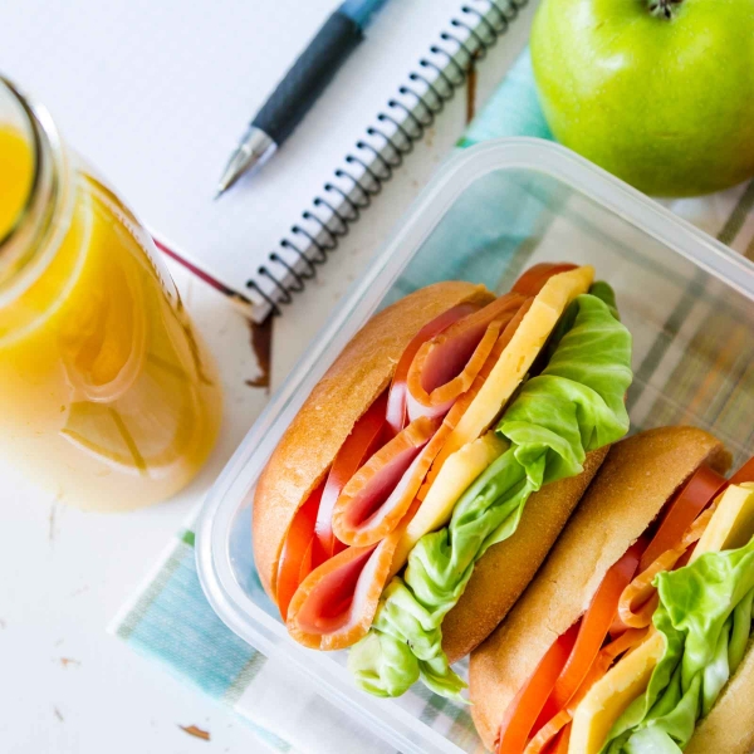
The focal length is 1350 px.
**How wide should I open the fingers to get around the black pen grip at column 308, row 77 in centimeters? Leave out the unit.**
1.2

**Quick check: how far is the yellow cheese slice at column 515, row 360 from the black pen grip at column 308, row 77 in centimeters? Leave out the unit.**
14.1

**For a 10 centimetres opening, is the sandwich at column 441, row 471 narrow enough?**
yes

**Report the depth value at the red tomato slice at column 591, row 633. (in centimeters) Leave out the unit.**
34.2

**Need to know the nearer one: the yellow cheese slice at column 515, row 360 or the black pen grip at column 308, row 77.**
yellow cheese slice

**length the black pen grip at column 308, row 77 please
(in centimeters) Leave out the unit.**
4.5

